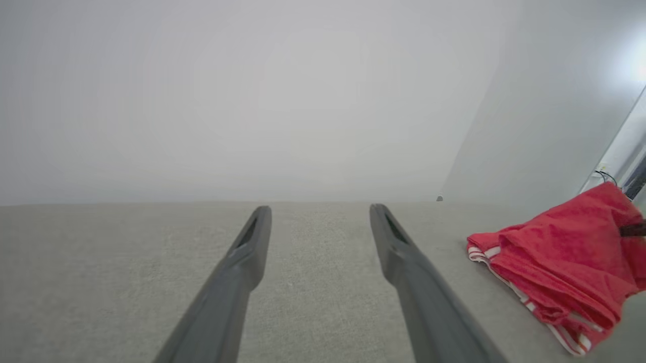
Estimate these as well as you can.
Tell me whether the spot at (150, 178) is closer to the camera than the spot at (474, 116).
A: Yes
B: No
A
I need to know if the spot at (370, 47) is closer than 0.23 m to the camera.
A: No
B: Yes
A
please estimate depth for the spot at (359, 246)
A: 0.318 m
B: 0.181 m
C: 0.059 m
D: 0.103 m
A
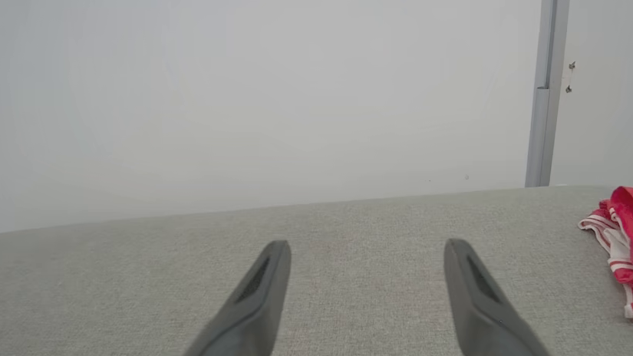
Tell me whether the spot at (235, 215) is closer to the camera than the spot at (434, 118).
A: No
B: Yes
B
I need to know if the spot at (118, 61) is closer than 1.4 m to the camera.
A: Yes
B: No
A
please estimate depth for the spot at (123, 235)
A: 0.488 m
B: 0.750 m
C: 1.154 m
A
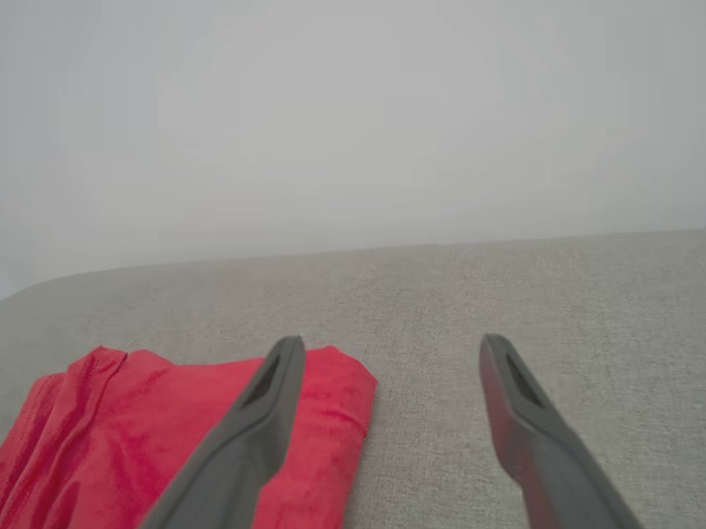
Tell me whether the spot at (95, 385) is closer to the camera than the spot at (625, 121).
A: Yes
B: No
A
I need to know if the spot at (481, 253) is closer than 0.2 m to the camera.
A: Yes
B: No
B
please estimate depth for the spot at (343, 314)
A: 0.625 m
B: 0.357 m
B
